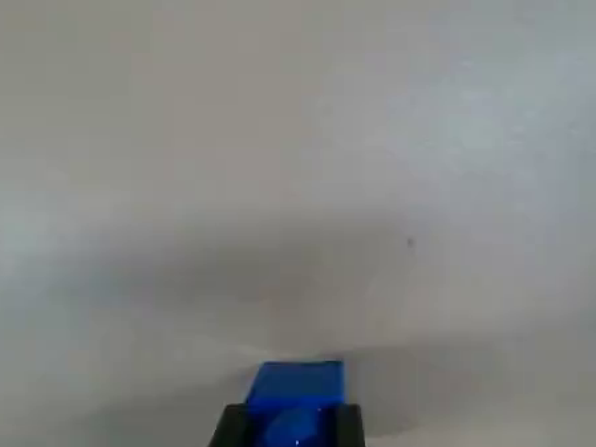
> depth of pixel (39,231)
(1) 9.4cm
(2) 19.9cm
2
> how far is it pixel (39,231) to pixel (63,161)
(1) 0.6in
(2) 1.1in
2
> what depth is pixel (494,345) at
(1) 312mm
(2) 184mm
2
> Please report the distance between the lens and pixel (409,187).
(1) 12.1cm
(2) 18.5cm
2
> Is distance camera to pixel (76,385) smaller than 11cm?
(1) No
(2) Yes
1
